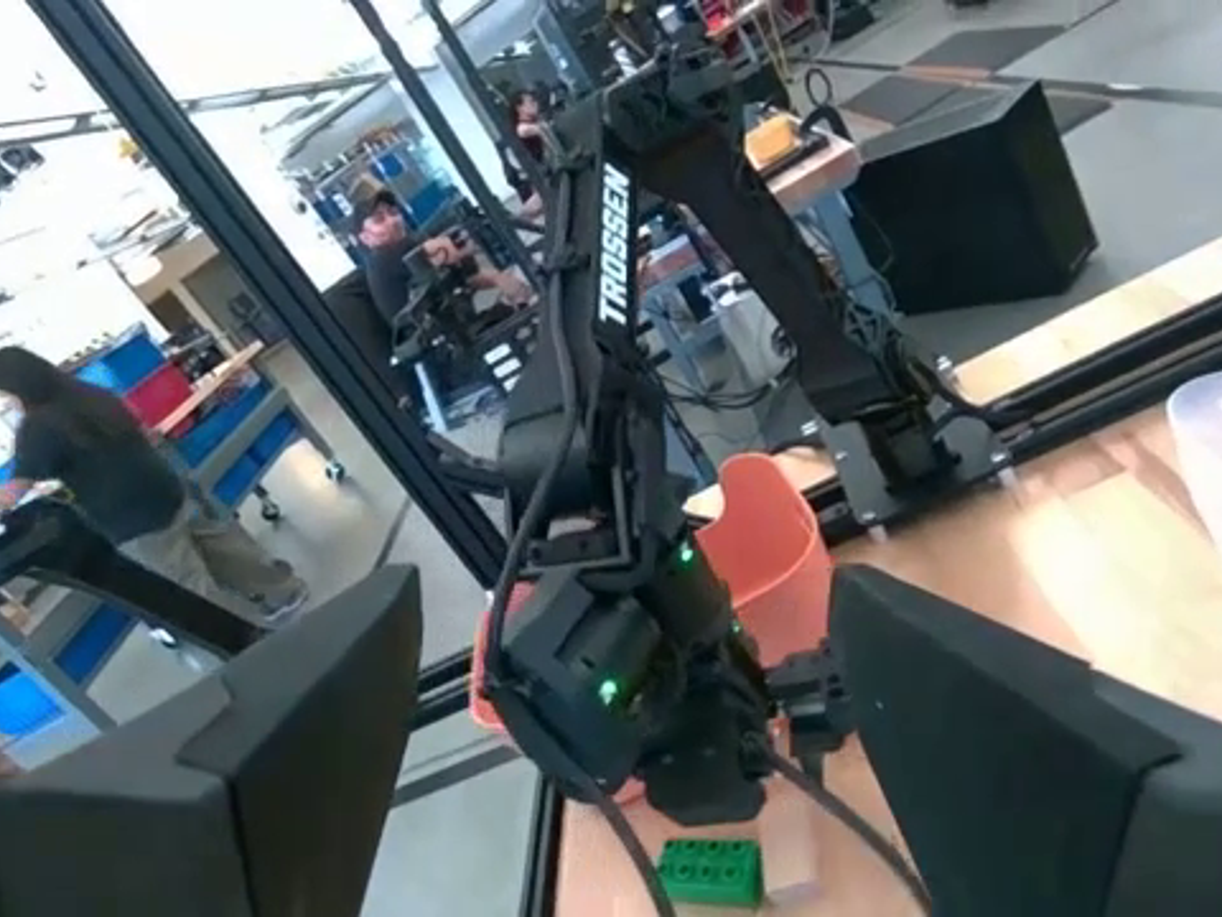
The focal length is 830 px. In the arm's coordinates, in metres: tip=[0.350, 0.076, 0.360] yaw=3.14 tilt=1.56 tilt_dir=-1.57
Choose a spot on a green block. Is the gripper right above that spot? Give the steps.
Green block: pixel (709, 869)
Going straight down, the gripper lands: below the picture
Error right in the picture ≈ -0.125 m
Error up in the picture ≈ 0.268 m
Picture right, in the arm's axes = (cos(yaw), sin(yaw)) = (cos(3.14), sin(3.14)) = (-1.000, 0.002)
Picture up, in the arm's axes = (-sin(yaw), cos(yaw)) = (-0.002, -1.000)
Move = error right × picture right + error up × picture up = -0.125 × (-1.000, 0.002) + 0.268 × (-0.002, -1.000) = (0.124, -0.268) m
Target = tip + move = (0.350, 0.076) + (0.124, -0.268) = (0.474, -0.192) m
Length of the move = √(0.124² + (-0.268)²) = 0.295 m
Lined up (within 0.02 m)? 0.295 ≥ 0.02, so no
